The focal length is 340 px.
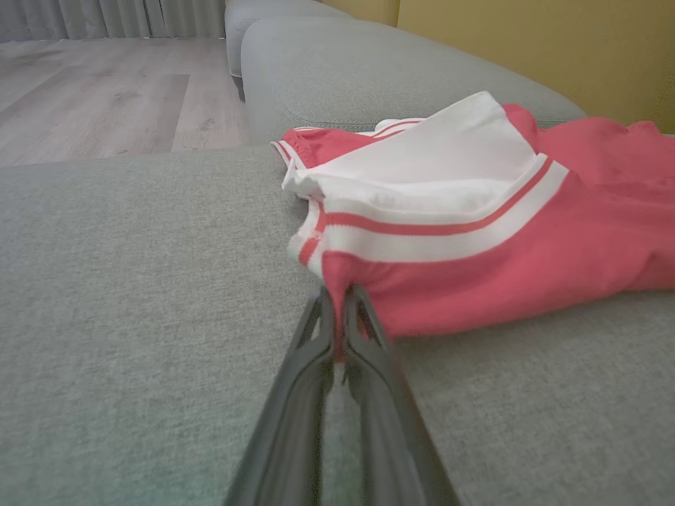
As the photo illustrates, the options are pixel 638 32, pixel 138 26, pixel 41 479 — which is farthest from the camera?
pixel 138 26

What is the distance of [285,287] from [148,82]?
6.733ft

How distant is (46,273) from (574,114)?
28.17 inches

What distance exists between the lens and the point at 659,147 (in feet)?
0.948

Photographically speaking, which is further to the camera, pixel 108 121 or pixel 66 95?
pixel 66 95

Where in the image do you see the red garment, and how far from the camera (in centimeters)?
(520, 239), 13.7 centimeters

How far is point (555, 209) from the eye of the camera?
0.153m

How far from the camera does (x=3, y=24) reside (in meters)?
2.488

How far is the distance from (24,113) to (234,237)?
176.2 cm

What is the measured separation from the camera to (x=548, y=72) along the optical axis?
28.01 inches

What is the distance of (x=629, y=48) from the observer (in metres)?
0.560

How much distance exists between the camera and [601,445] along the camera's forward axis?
98 mm

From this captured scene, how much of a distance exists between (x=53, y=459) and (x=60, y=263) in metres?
0.093

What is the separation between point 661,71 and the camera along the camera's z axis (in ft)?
1.731

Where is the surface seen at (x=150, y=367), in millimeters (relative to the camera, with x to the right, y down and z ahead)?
(-62, 38, 110)

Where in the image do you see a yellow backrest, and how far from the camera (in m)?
(591,50), 0.621 m

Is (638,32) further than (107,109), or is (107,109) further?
(107,109)

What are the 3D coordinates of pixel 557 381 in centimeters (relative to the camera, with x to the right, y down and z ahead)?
(7.5, 4.4, 11.3)

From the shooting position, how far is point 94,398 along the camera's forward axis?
10.1 centimetres
